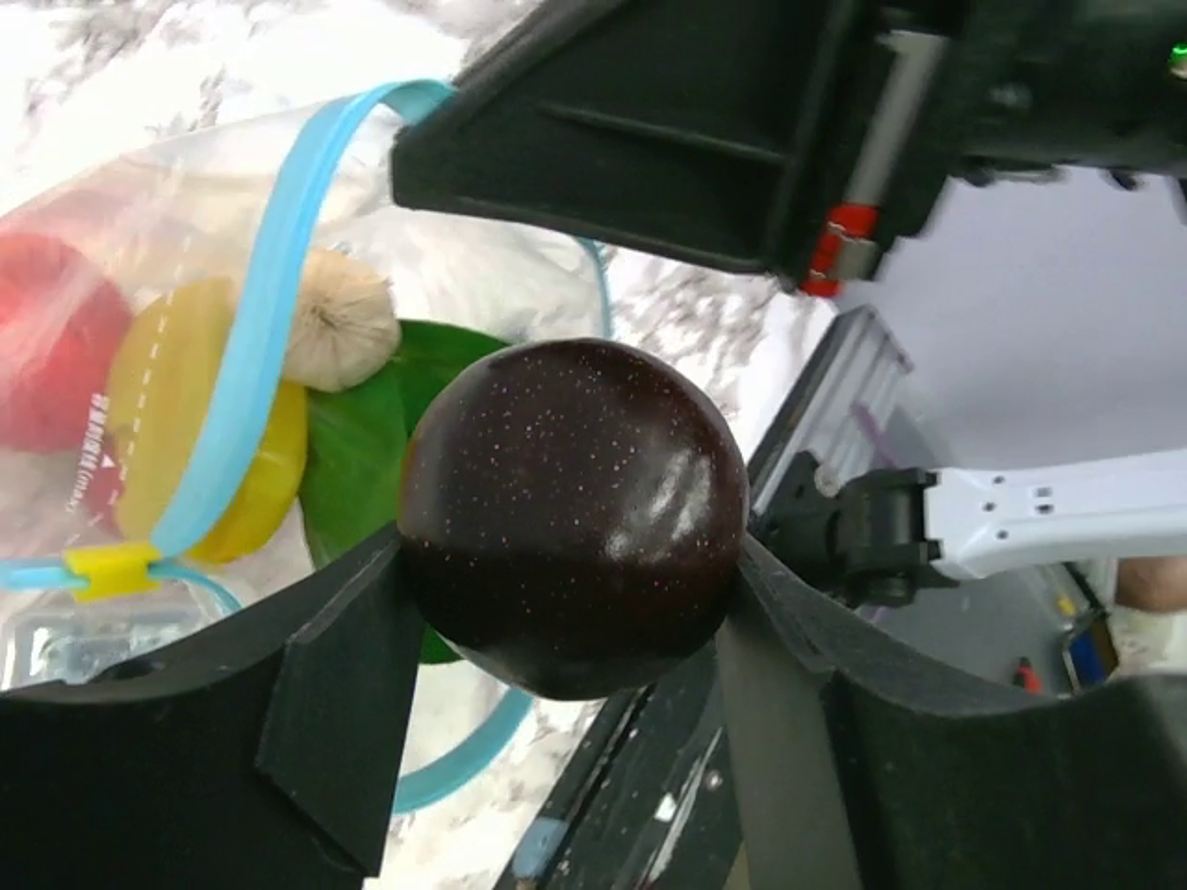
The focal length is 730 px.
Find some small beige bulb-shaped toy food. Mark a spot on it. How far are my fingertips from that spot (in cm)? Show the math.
Where the fingertips would meet: at (567, 545), depth ≈ 14.9 cm
Small beige bulb-shaped toy food: at (344, 334), depth ≈ 22.6 cm
Forward = object depth - fingertip depth = 22.6 - 14.9 = 7.7 cm
Right of the fingertips ≈ -7.3 cm
Down from the fingertips ≈ -5.6 cm
Distance = sqrt(forward^2 + right^2 + down^2) = sqrt(7.7^2 + (-7.3)^2 + (-5.6)^2) = 12.0 cm
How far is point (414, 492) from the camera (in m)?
0.119
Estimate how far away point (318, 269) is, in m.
0.224
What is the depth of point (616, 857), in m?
0.442
